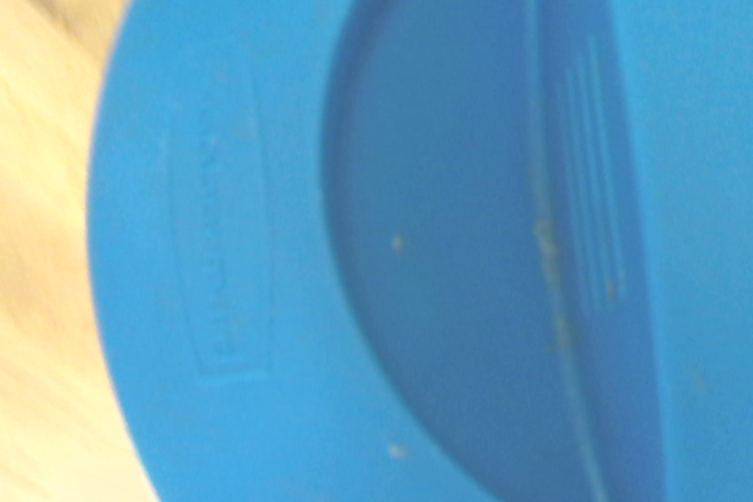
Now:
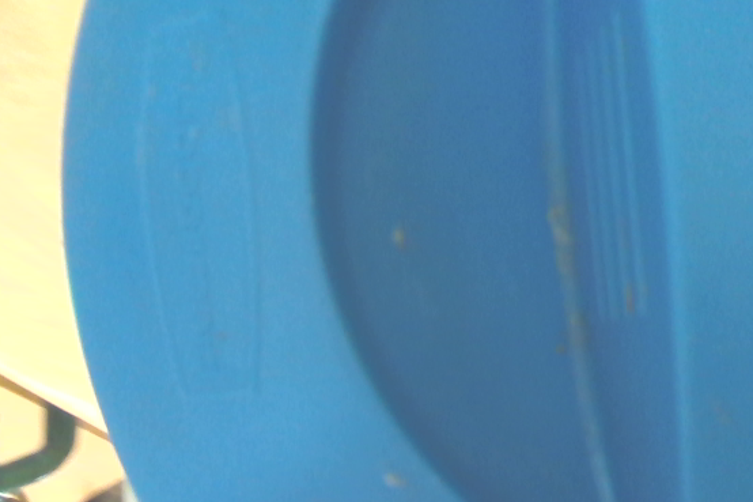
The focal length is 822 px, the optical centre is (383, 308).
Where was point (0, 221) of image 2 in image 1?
[93, 441]
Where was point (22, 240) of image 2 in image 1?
[112, 458]
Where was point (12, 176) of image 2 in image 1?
[103, 397]
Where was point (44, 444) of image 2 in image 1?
out of view
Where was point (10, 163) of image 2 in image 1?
[100, 386]
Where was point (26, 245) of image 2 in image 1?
[116, 463]
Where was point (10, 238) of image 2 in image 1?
[102, 458]
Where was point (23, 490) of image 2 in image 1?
out of view
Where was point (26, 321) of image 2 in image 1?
out of view
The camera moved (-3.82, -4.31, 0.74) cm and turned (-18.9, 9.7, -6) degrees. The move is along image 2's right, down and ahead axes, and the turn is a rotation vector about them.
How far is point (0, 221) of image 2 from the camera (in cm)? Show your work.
Same point in image 1: (93, 441)
Lens distortion: small
Corrected for the turn = (93, 441) rotated by (18.9, -9.7, 6) degrees = (-78, 125)
Shift in y = 125 - 221 = -96 px
Pixels from centre = 125 - 308 = -183 px
Depth = (focal length * move down - pixels from centre * move ahead) / shift = (822 * (-4.31) - (-183) * 0.74) / (-96) = (-3542.82 - (-135.42)) / (-96) = -3407.4 / (-96) = 35.5 cm
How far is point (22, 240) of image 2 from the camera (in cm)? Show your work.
Same point in image 1: (112, 458)
Lens distortion: small
Corrected for the turn = (112, 458) rotated by (18.9, -9.7, 6) degrees = (-55, 146)
Shift in y = 146 - 240 = -94 px
Pixels from centre = 146 - 308 = -162 px
Depth = (focal length * move down - pixels from centre * move ahead) / shift = (822 * (-4.31) - (-162) * 0.74) / (-94) = (-3542.82 - (-119.88)) / (-94) = -3422.94 / (-94) = 36.4 cm
